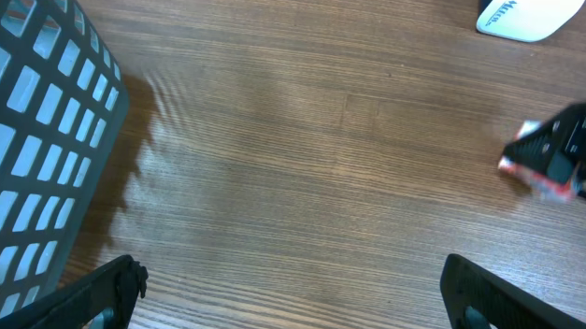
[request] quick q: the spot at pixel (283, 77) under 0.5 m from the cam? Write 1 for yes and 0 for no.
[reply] 1
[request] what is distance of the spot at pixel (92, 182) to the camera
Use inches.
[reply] 11.0 in.
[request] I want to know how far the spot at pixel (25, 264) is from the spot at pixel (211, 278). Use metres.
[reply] 0.143 m.
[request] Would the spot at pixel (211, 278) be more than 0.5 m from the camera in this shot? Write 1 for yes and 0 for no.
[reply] 0
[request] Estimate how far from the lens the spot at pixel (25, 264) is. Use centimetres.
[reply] 21.5 cm.
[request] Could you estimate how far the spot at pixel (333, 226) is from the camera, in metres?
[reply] 0.310 m.
